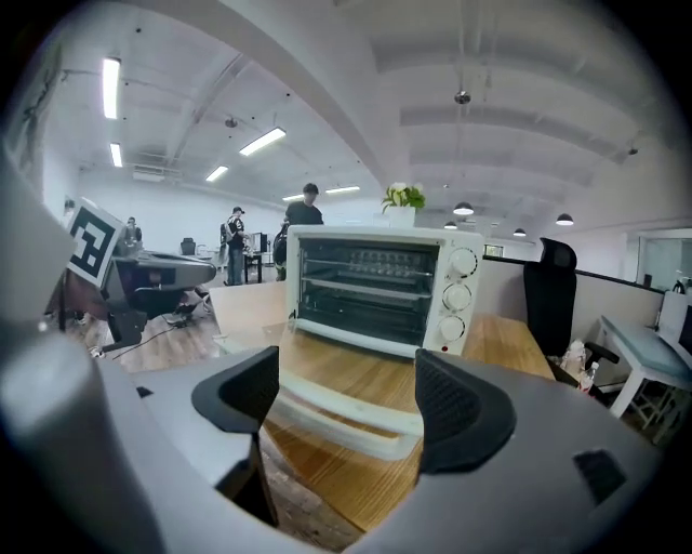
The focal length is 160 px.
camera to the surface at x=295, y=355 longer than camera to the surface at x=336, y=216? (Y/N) N
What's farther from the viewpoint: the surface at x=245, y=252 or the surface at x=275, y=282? surface at x=245, y=252
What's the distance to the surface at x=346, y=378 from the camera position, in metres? 0.27
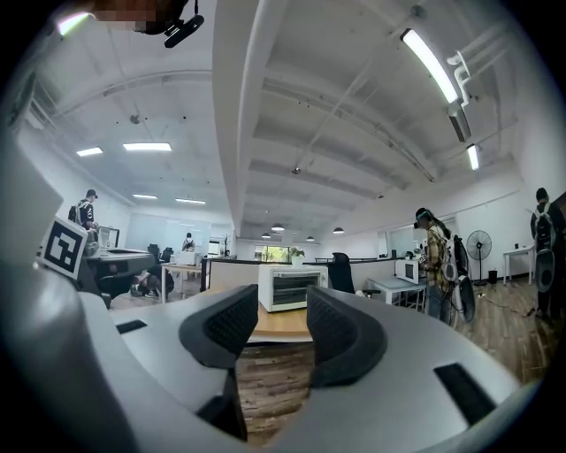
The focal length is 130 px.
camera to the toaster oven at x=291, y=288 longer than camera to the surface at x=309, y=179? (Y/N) N
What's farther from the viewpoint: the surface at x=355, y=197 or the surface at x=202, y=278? surface at x=355, y=197
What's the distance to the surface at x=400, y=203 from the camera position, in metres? 4.18
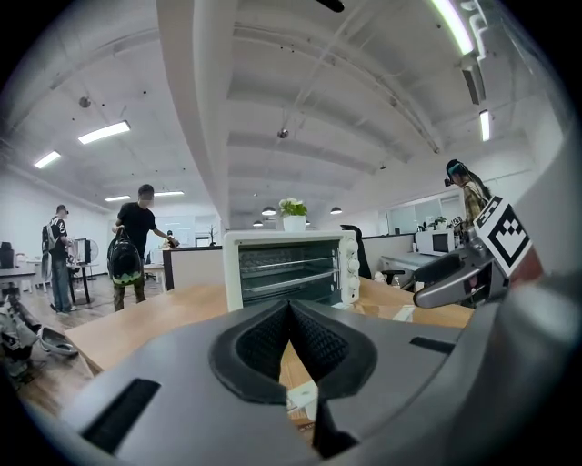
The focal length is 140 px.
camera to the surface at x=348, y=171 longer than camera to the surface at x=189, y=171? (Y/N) Y
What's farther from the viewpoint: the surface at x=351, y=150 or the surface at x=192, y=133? surface at x=351, y=150
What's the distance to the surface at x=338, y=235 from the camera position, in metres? 0.41
